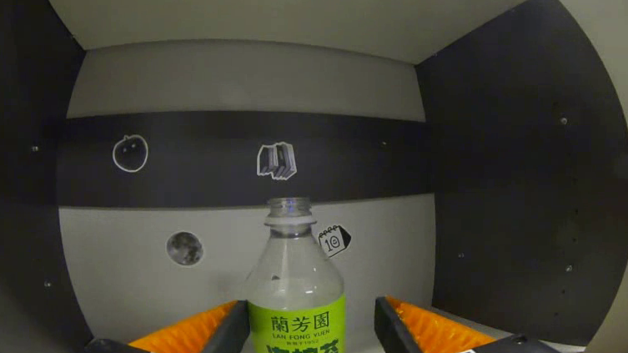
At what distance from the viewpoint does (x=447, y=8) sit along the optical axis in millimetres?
220

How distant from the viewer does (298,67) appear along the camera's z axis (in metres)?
0.304

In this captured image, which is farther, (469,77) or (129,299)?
(469,77)

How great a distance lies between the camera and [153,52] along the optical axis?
0.249m

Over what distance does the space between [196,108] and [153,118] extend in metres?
0.051

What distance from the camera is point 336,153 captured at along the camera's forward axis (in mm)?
305

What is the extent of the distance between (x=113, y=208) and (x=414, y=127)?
1.277 feet

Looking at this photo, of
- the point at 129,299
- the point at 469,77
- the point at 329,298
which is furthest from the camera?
the point at 469,77

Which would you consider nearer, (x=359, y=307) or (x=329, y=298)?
(x=329, y=298)

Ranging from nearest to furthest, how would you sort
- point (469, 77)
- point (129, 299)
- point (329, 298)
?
point (329, 298) < point (129, 299) < point (469, 77)

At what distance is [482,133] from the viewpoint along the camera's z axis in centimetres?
26.9

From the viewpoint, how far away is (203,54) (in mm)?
269

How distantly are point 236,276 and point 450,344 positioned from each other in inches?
9.01

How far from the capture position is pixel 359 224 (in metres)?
0.307

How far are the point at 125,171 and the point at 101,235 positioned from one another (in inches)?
3.38

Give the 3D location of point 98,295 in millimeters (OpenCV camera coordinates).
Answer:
(-245, 155, 200)

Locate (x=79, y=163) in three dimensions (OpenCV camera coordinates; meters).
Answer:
(-0.258, -0.016, 0.210)

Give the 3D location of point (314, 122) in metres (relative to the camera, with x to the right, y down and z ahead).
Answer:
(0.001, -0.071, 0.301)

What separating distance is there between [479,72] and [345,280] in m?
0.333

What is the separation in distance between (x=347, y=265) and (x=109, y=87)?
14.76 inches

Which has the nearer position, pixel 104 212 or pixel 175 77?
pixel 104 212

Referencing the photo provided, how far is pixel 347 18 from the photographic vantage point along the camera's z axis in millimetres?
259

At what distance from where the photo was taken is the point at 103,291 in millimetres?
204
